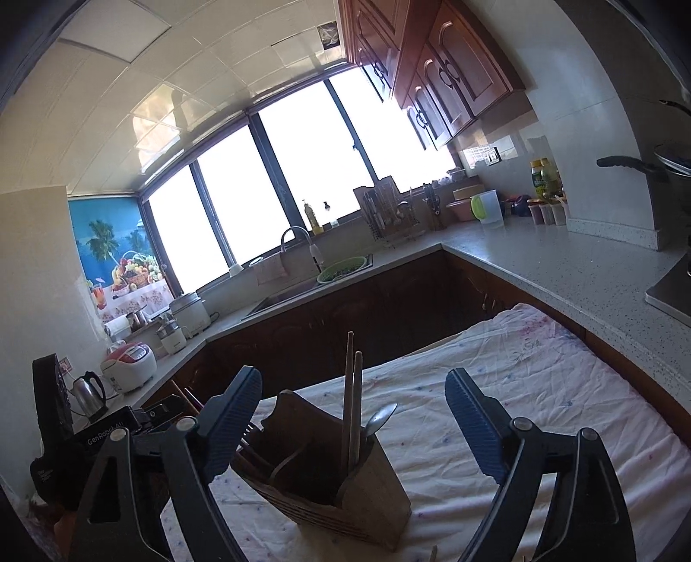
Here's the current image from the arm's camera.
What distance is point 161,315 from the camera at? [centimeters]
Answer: 165.6 centimeters
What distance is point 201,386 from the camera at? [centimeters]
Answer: 122.7 centimeters
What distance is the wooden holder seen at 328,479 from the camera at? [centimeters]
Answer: 20.8 centimeters
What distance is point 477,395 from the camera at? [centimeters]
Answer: 8.8 centimeters
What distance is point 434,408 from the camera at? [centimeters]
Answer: 35.7 centimeters
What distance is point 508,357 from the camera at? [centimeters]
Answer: 37.4 centimeters
